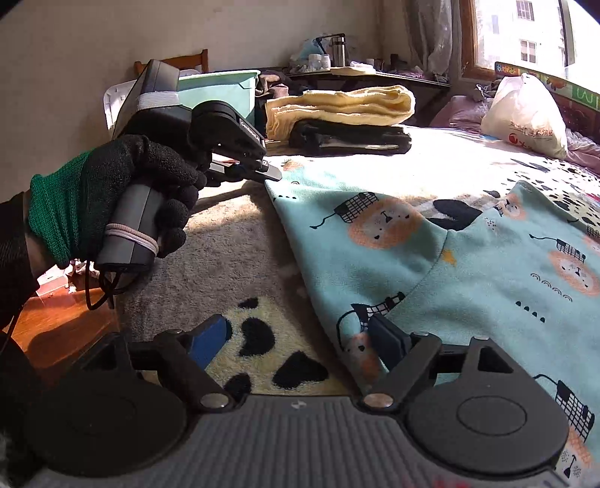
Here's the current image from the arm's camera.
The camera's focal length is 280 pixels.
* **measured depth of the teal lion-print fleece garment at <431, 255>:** 7 inches
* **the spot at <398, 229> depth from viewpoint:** 9 inches
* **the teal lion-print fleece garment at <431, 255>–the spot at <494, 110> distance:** 44 inches
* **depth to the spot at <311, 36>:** 56 inches
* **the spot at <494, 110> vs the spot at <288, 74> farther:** the spot at <288, 74>
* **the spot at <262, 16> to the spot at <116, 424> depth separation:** 46 inches
